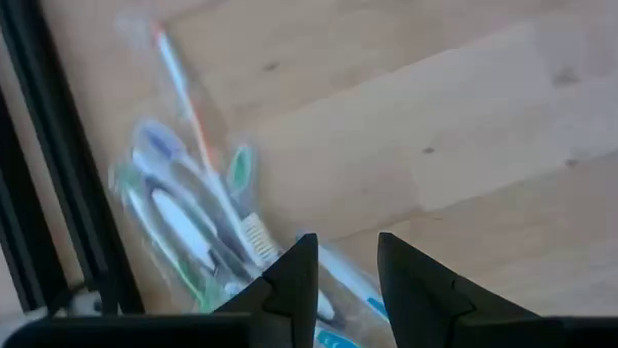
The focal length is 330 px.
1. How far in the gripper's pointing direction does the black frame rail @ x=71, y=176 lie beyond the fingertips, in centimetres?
Still 12.3 cm.
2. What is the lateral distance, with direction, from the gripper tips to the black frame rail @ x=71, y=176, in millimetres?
Close to 183 mm to the left.
